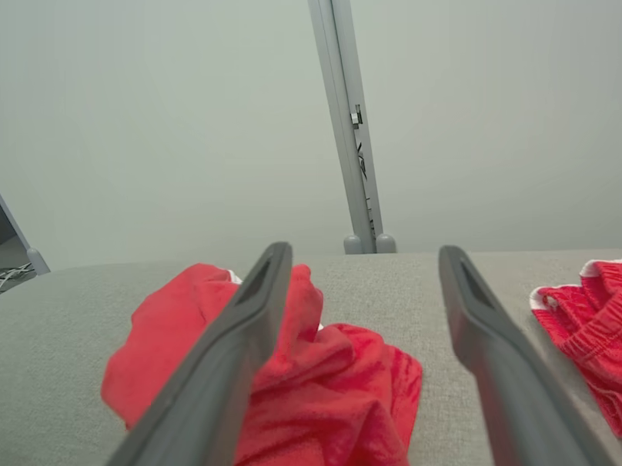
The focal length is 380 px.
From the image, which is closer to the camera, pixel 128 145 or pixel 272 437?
pixel 272 437

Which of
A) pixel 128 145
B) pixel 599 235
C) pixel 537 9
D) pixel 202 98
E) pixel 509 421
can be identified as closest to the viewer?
pixel 509 421

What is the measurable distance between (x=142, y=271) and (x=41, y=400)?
0.797 feet

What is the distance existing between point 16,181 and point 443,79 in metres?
1.123

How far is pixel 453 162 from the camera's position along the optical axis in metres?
0.643

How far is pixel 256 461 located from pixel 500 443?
0.147m

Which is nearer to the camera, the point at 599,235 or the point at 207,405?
the point at 207,405

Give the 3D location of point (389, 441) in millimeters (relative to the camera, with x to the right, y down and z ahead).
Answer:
(41, 109, 190)

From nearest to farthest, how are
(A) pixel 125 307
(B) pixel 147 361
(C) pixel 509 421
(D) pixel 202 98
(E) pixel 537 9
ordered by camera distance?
(C) pixel 509 421 < (B) pixel 147 361 < (A) pixel 125 307 < (E) pixel 537 9 < (D) pixel 202 98

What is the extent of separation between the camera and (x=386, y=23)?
58.9 cm

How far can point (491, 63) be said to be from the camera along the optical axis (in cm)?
55.2

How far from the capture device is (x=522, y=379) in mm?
63

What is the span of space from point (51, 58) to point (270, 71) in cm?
51.3

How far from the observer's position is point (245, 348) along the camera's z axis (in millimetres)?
79

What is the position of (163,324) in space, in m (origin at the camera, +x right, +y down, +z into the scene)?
(-0.071, 0.045, 0.197)

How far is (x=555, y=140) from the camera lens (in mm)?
562

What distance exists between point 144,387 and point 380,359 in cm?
13.7

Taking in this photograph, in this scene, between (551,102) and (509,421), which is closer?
(509,421)

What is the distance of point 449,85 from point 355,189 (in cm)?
25.9

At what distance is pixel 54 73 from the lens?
88.7cm

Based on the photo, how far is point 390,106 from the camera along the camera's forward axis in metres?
0.644

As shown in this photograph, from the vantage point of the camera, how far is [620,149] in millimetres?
529

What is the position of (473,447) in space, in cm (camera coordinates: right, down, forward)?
(9.3, 12.4, 20.3)
